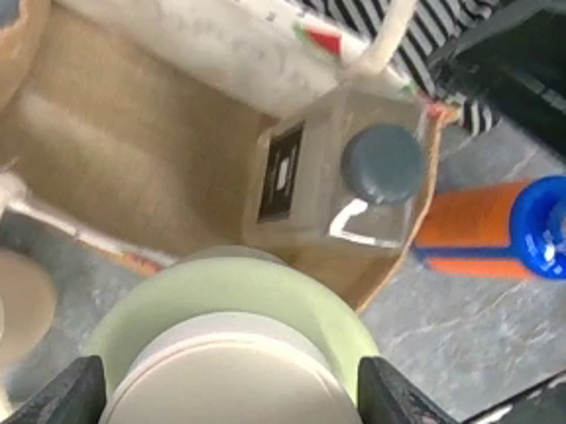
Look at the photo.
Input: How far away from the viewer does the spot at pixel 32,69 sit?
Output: I'd estimate 18.3 inches.
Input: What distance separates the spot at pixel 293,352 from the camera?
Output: Close to 4.9 inches.
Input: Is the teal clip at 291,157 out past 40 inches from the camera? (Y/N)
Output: I can't answer that: there isn't a teal clip in the photo.
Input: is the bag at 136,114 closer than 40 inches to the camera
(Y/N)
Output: Y
